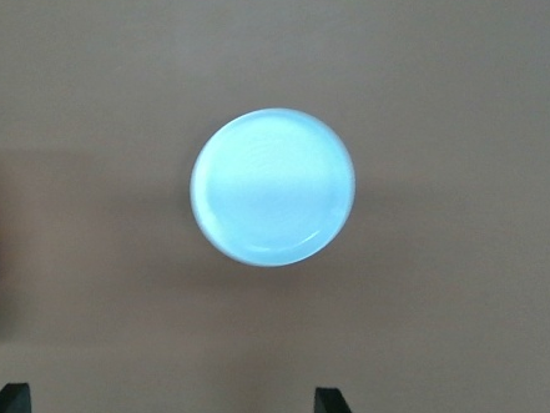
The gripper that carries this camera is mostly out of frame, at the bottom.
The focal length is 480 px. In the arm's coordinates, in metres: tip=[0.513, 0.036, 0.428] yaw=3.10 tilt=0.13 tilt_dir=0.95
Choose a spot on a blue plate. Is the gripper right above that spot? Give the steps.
Blue plate: pixel (272, 186)
Spot straight below the gripper: (220, 194)
Error right in the image: about 0.062 m
Error up in the image: about 0.010 m
Image right, in the arm's axes = (cos(yaw), sin(yaw)) = (cos(3.10), sin(3.10)) = (-0.999, 0.042)
Image up, in the arm's axes = (-sin(yaw), cos(yaw)) = (-0.042, -0.999)
Move = error right * image right + error up * image up = 0.062 * (-0.999, 0.042) + 0.010 * (-0.042, -0.999) = (-0.062, -0.007) m
Target = tip + move = (0.513, 0.036) + (-0.062, -0.007) = (0.451, 0.029) m
Length of the move = sqrt((-0.062)^2 + (-0.007)^2) = 0.062 m
Lined up (within 0.02 m)? 0.062 >= 0.02, so no
